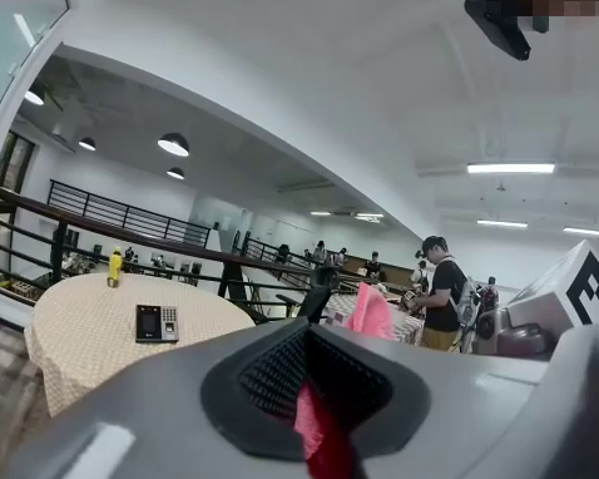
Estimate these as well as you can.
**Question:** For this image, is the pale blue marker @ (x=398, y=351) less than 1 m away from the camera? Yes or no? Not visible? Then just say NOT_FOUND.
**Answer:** NOT_FOUND

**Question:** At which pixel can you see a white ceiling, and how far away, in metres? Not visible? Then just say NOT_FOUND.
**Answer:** (x=320, y=62), 1.95 m

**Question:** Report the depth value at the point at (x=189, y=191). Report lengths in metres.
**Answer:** 6.80 m

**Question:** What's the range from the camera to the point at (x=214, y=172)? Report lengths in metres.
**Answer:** 6.60 m

